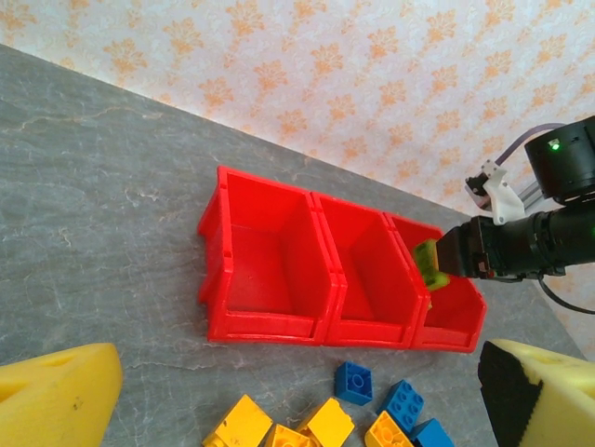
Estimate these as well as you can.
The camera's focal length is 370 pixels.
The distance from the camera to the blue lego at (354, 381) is 37.7 centimetres.
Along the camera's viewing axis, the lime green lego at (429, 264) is 47.1 centimetres out.
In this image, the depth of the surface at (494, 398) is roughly 8.6 centimetres.
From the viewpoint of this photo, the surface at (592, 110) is 74.8 centimetres away.
